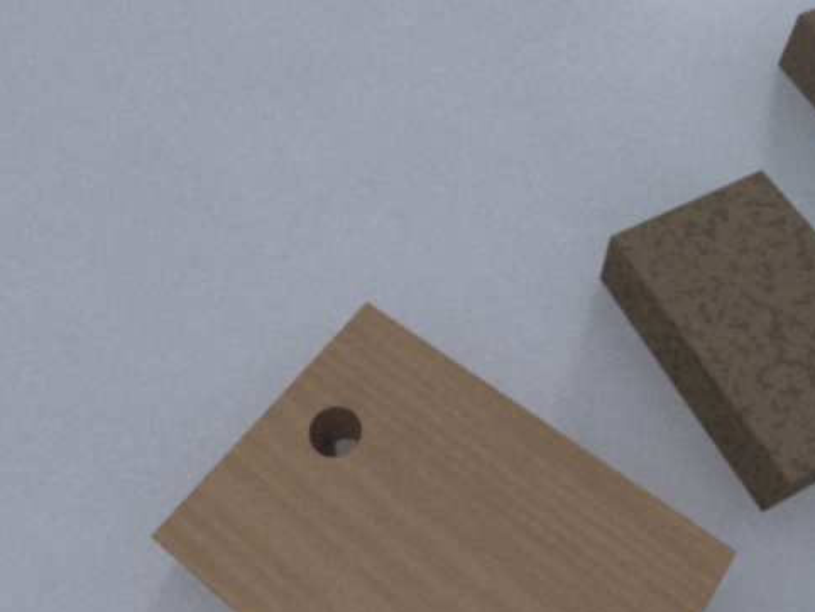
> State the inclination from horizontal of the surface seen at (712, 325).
0°
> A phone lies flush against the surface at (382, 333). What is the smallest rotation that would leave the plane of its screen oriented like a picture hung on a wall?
90°
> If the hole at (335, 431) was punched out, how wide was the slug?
0.7 in
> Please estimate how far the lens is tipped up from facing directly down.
30°
